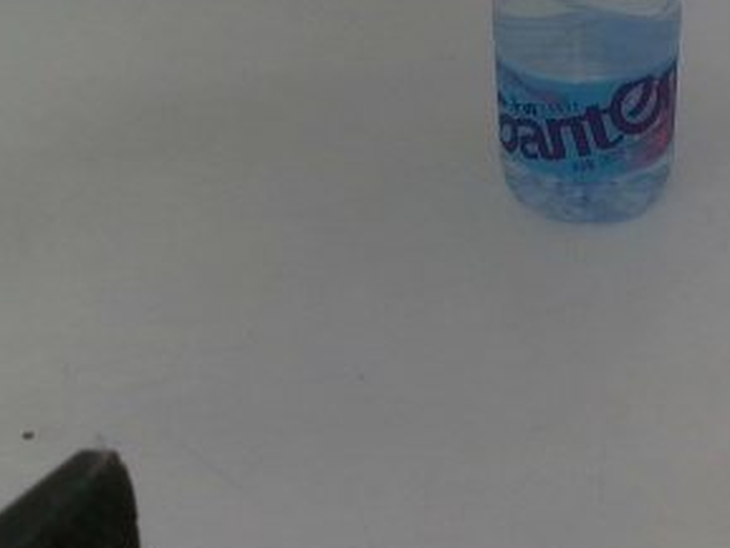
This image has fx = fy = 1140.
How far does the camera sit from point (231, 493), in centimetres?

roughly 32.9 cm

I want to know how far point (668, 294) is from the camera. In centimetres, please.

roughly 37.8 cm

What's the distance to point (329, 114) from the camera position, in centimetres?

roughly 50.3 cm

Which is more close to camera, point (117, 524) or point (433, 248)?

point (117, 524)

How far is point (258, 417) from where the picture was taken, in centimetres?

roughly 35.3 cm

Give me the depth of point (589, 511). In centimetres, please.

roughly 30.8 cm

